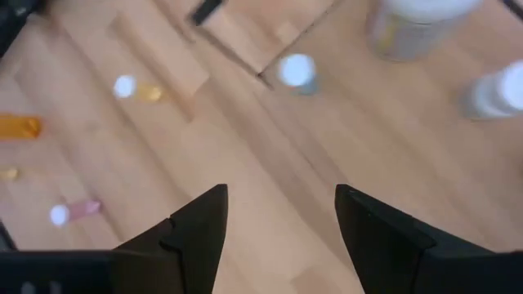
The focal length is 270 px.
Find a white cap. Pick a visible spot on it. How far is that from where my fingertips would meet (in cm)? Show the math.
Where the fingertips would meet: at (284, 194), depth ≈ 10.9 cm
White cap: at (297, 64), depth ≈ 21.7 cm
Forward = object depth − fingertip depth = 21.7 − 10.9 = 10.8 cm
Right of the fingertips ≈ 2.1 cm
Down from the fingertips ≈ -8.8 cm
Total distance = √(forward² + right² + down²) = √(10.8² + 2.1² + (-8.8)²) = 14.1 cm
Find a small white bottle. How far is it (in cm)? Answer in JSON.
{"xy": [493, 99], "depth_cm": 18.8}
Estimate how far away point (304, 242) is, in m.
0.32
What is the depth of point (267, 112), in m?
0.33
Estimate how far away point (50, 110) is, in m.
0.44
